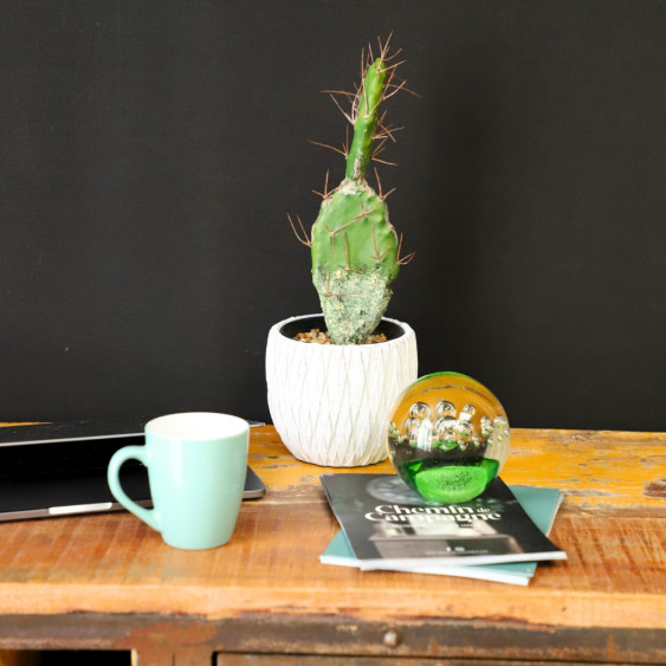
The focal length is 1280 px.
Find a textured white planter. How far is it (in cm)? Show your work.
Position in the image: (336, 390)
Edges: (273, 419), (415, 356)
Apparent size = sqrt((415 - 273)^2 + (419 - 356)^2) = 155 px
Physical size: about 13.5 cm
Distance = focal length * physical size / apparent size = 1280 * 13.5 / 155 = 111.5 cm
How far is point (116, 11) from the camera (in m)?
1.214
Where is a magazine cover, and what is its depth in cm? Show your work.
Position in the image: (432, 525)
Edges: (333, 509), (564, 554)
Apparent size = sqrt((564 - 333)^2 + (554 - 509)^2) = 235 px
Physical size: about 18.1 cm
Distance = focal length * physical size / apparent size = 1280 * 18.1 / 235 = 98.6 cm
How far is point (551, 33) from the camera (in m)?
1.215
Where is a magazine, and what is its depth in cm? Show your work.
Position in the image: (497, 573)
Edges: (324, 563), (551, 525)
Apparent size = sqrt((551 - 324)^2 + (563 - 525)^2) = 230 px
Physical size: about 17.2 cm
Distance = focal length * physical size / apparent size = 1280 * 17.2 / 230 = 95.7 cm
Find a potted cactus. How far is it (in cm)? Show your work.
Position in the image: (351, 306)
Edges: (327, 463), (380, 44)
Apparent size = sqrt((380 - 327)^2 + (463 - 44)^2) = 422 px
Physical size: about 36.5 cm
Distance = focal length * physical size / apparent size = 1280 * 36.5 / 422 = 110.7 cm
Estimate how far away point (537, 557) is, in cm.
93.1
